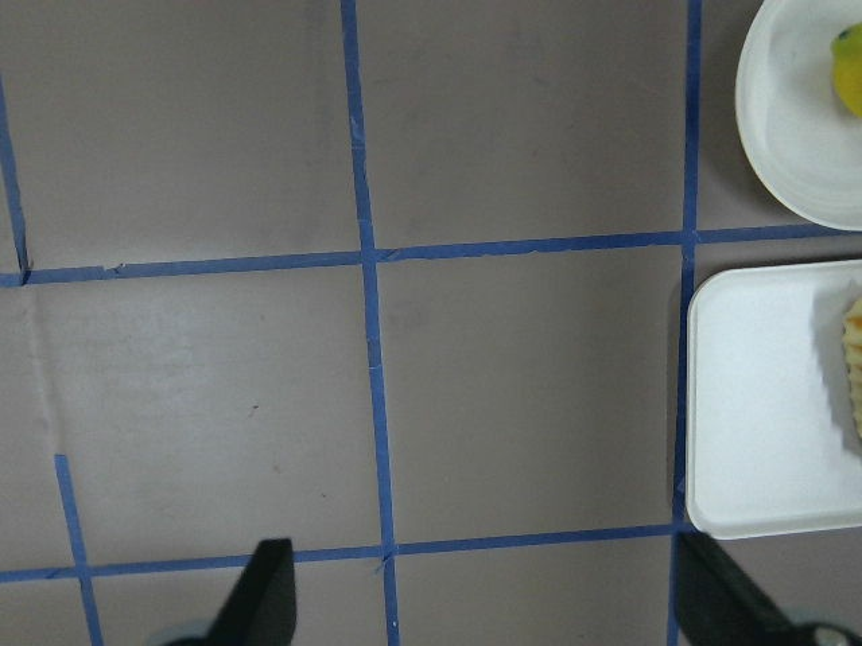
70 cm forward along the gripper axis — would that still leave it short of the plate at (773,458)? no
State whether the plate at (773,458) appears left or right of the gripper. right
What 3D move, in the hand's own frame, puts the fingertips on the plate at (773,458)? 26.1 cm to the right / 8.9 cm down / 33.7 cm forward
